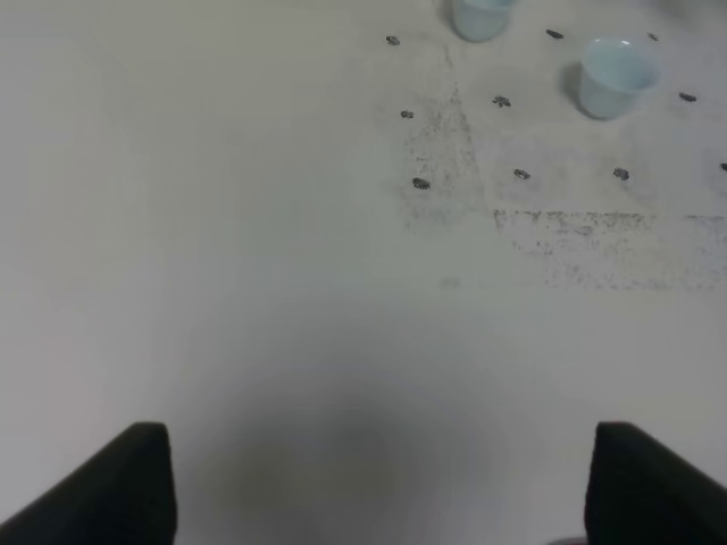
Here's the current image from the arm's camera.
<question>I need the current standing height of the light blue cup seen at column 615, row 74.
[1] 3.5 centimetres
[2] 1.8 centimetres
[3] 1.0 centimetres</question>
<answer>1</answer>
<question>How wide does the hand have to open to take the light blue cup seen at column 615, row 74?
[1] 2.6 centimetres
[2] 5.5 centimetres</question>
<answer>2</answer>
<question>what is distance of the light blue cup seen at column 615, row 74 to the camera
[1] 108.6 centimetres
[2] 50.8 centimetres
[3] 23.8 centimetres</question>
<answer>2</answer>
